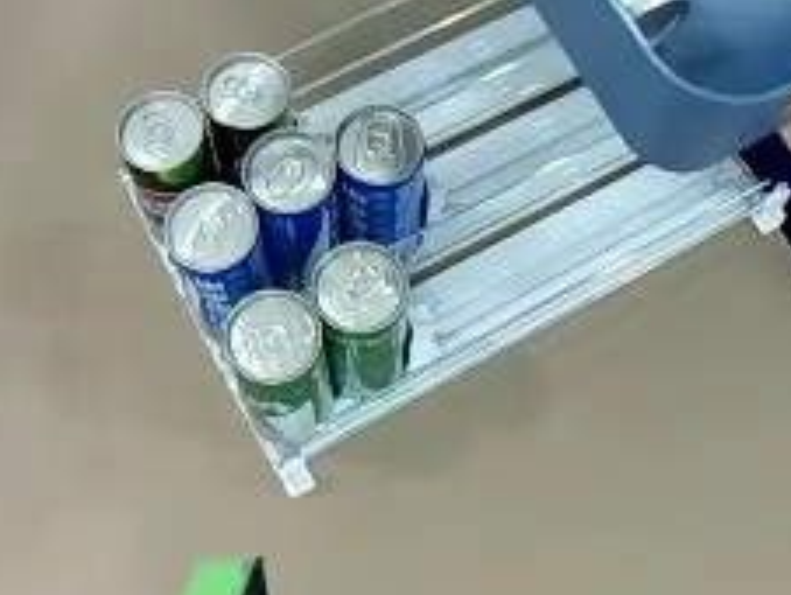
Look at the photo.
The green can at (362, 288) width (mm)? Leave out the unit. 46
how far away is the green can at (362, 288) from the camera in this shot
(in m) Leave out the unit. 0.657
